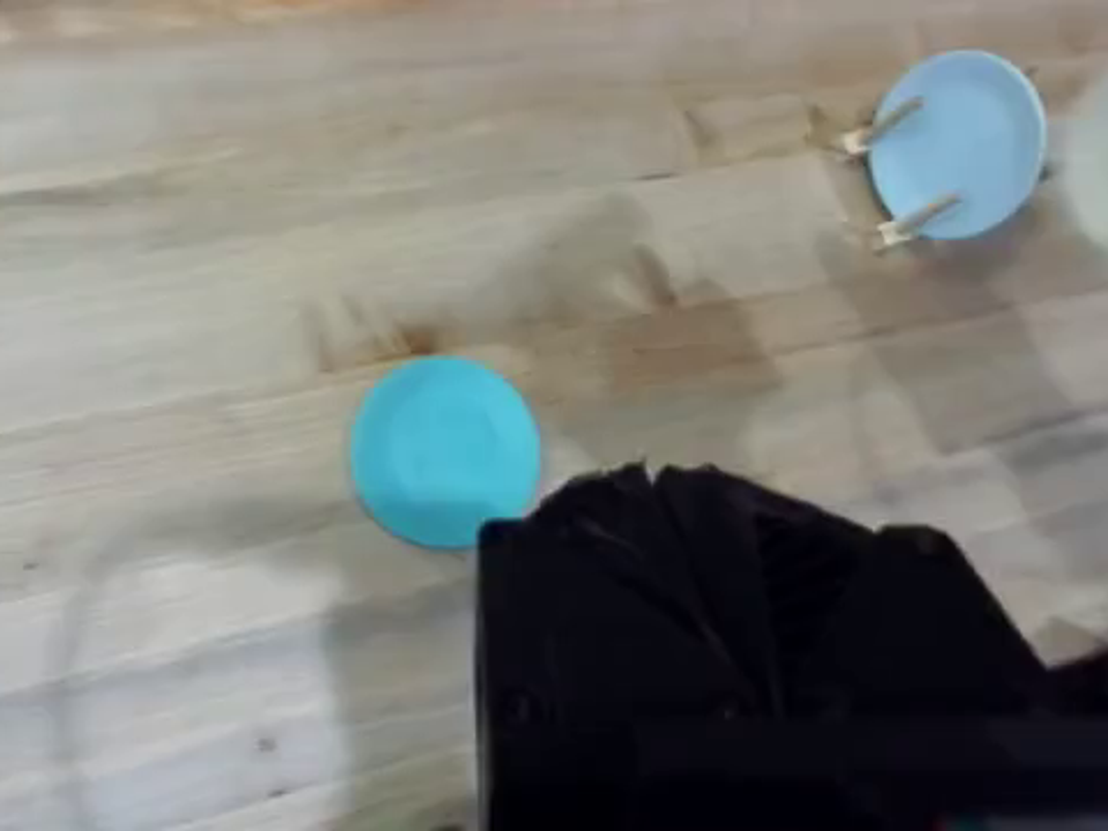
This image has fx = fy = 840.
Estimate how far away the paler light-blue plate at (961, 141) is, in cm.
53.7
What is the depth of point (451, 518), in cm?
50.0
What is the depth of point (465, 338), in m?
0.524
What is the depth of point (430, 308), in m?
0.523
